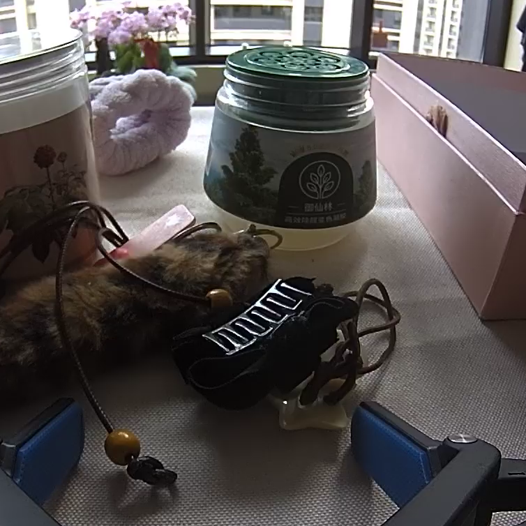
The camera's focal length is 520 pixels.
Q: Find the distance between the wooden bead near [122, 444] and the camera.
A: 13.8 centimeters
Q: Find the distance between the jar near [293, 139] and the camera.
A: 20.2 centimeters
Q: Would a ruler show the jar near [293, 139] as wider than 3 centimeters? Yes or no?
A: yes
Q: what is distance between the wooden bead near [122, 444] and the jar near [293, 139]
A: 13.3 centimeters
